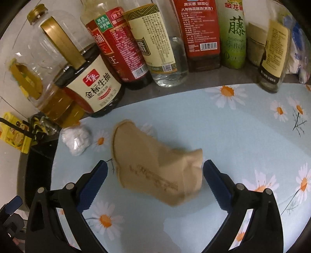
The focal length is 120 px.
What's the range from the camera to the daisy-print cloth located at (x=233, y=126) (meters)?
About 0.130 m.
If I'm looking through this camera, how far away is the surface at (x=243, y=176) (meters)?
About 0.100 m.
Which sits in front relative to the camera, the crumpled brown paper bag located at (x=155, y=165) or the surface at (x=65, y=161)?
The crumpled brown paper bag located at (x=155, y=165).
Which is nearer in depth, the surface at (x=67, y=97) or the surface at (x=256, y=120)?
The surface at (x=256, y=120).
